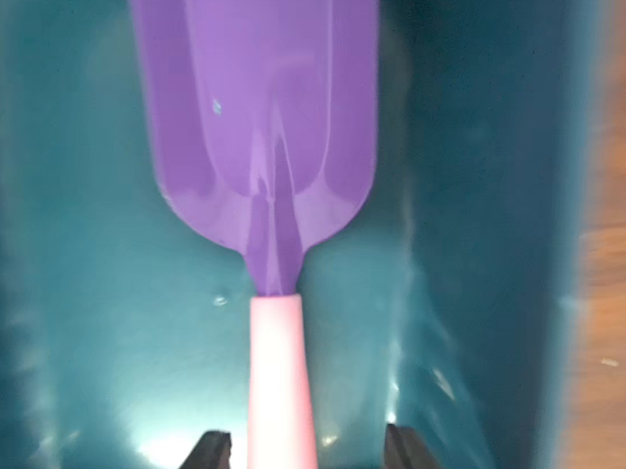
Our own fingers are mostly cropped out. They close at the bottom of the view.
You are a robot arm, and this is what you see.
Distance from the claw tips to the pink handle located at (280,404) is estimated at 22 mm.
